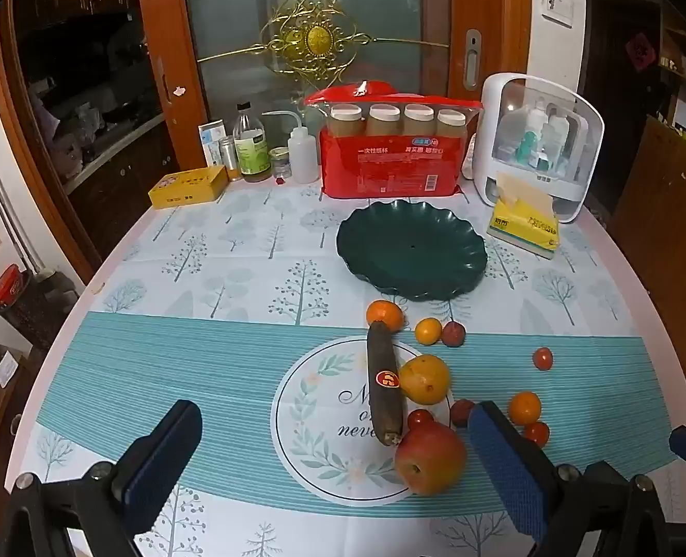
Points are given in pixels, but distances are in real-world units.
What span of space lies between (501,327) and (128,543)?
449 millimetres

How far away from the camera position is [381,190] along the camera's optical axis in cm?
62.9

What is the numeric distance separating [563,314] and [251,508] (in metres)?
0.503

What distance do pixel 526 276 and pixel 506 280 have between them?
0.150 feet

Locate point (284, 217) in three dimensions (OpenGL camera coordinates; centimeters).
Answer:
(-11.1, 12.1, -60.2)

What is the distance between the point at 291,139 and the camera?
645 millimetres

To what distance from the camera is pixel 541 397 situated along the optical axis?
1.041 ft

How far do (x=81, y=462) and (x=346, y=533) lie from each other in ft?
1.138

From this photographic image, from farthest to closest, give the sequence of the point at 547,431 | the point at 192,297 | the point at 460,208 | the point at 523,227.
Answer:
the point at 460,208, the point at 523,227, the point at 192,297, the point at 547,431

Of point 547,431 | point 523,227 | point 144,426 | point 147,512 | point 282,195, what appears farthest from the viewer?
point 282,195

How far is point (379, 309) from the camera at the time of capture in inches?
14.85

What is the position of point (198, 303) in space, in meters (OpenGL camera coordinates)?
(-0.219, -0.035, -0.444)

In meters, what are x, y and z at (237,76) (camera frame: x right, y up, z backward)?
(-0.251, 0.513, -0.643)

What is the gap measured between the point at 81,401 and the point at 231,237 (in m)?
0.388

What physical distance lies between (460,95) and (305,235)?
51.5cm

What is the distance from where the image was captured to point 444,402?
32.5cm

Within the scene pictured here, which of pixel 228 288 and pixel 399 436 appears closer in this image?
pixel 399 436

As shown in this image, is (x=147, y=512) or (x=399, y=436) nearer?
(x=147, y=512)

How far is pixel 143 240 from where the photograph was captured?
58.5 centimetres

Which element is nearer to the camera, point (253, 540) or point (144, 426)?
point (253, 540)

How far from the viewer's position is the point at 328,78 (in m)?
0.648

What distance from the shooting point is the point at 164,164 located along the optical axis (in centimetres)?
174.1

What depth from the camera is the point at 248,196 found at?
67.6 centimetres
